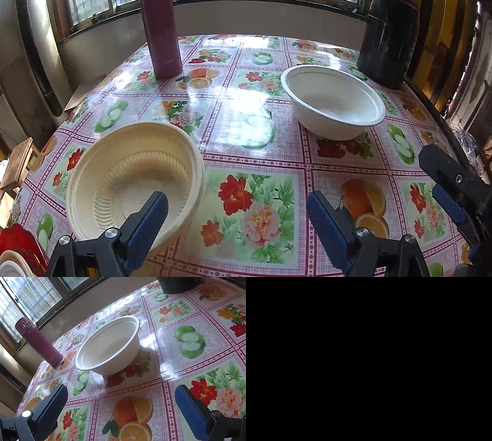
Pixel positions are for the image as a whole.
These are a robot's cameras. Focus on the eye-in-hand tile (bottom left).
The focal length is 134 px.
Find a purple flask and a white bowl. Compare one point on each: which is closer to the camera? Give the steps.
Purple flask: pixel (38, 340), depth ≈ 42.4 cm
White bowl: pixel (108, 345), depth ≈ 31.6 cm
Depths: 31.6 < 42.4
Closer: white bowl
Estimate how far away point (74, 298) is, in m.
1.216
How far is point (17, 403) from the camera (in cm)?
155.7
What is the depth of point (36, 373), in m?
0.519
